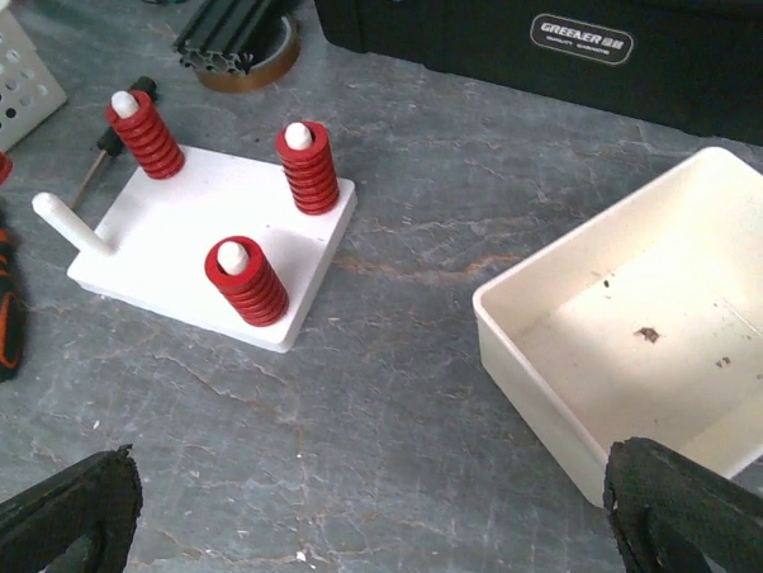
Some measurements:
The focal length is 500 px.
> Does reaching the large red coiled-steel spring near <254, 292> mean moving the hand left or right?
Left, as far as I can tell.
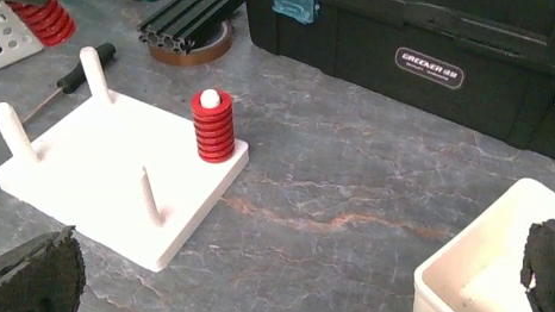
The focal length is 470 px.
> Does reaching the black extrusion near <189, 17> mean moving the hand left or right?
Left, as far as I can tell.
